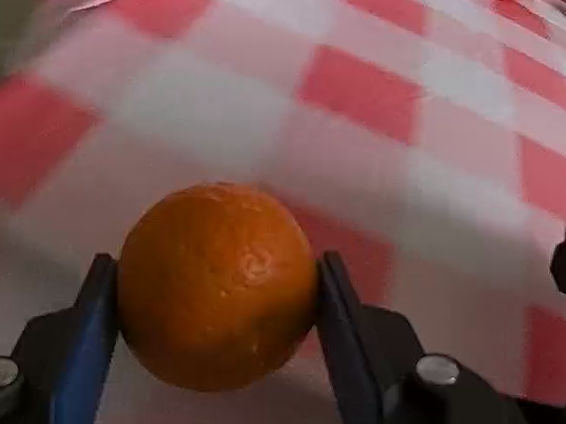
width of the orange at (214, 264): 1.6 inches.
the red-and-white checked plastic cloth at (293, 24) z distance from camera: 11.0 inches.
